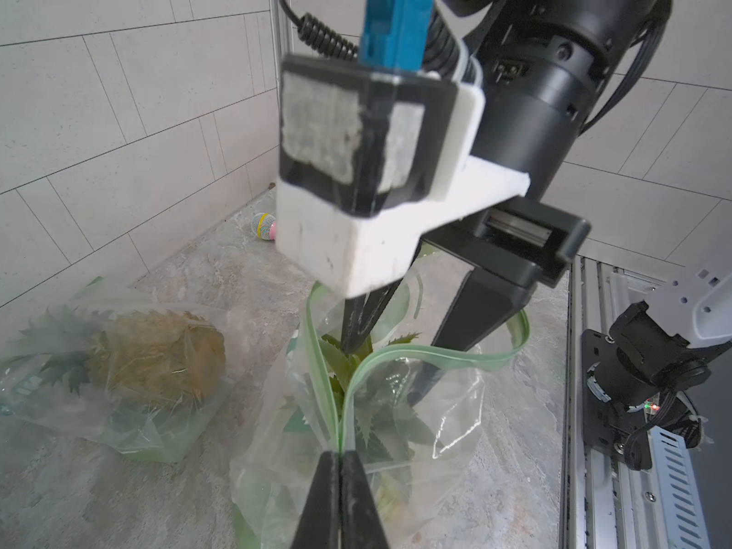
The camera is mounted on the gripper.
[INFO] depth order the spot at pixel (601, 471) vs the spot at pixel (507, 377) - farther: spot at pixel (507, 377)
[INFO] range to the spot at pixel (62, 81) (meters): 0.372
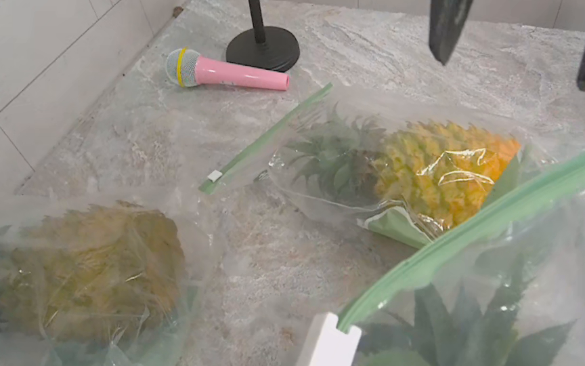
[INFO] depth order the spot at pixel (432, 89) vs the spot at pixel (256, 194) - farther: spot at pixel (432, 89)
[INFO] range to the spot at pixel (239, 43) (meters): 0.693
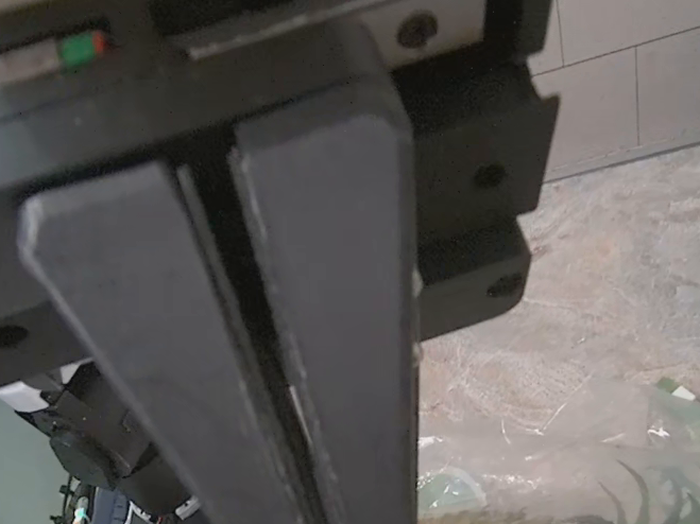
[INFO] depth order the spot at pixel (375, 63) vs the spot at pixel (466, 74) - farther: spot at pixel (466, 74)
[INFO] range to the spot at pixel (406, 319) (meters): 0.090
